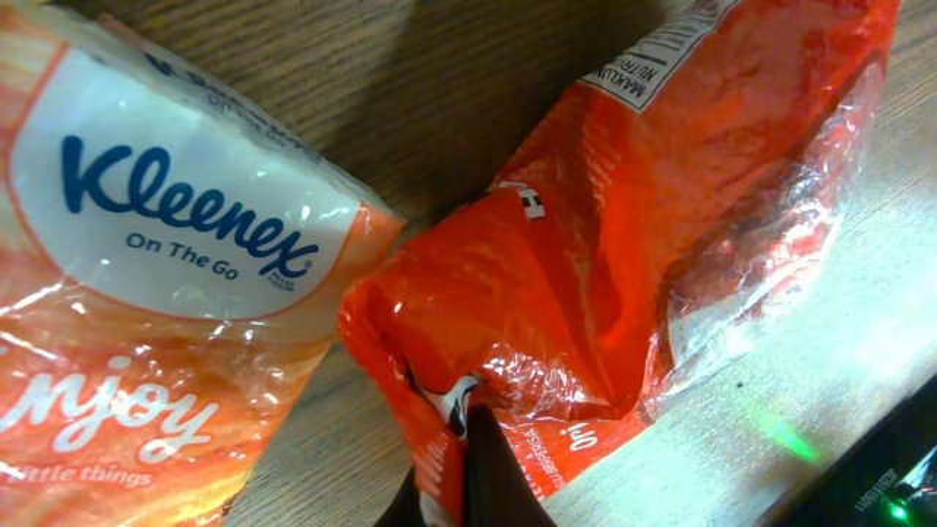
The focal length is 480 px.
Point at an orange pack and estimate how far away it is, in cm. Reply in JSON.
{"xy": [593, 286], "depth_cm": 8.7}
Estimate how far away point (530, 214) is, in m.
0.089
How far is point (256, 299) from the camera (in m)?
0.070
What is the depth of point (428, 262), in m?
0.079
